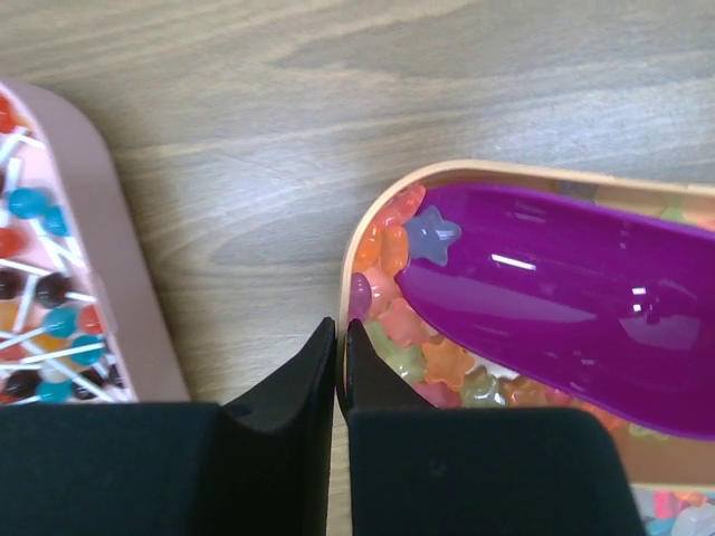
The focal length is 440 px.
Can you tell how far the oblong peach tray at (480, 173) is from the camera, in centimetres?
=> 16.3 cm
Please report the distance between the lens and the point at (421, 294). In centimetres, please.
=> 16.2 cm
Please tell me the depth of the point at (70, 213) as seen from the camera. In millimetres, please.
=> 154 mm
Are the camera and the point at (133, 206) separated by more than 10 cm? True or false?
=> True
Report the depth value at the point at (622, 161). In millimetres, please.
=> 182 mm
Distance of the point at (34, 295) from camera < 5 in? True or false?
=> False
